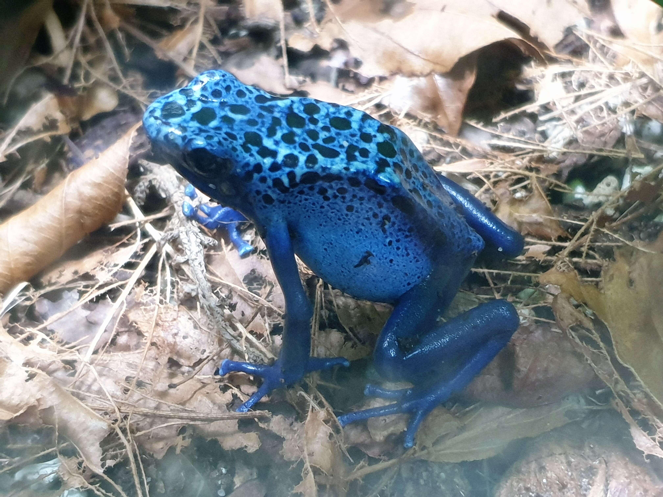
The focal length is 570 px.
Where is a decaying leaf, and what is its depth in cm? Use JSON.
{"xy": [496, 430], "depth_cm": 6.5}
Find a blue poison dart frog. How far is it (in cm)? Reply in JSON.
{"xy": [344, 232], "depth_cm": 6.2}
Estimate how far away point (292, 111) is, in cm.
5.9
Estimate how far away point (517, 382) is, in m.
0.067
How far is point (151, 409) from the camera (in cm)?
6.4
